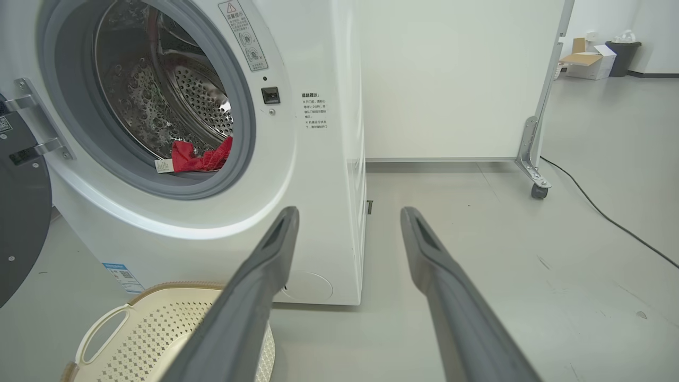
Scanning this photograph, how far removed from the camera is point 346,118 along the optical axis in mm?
336

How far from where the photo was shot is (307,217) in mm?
405

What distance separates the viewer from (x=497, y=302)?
20.58 inches
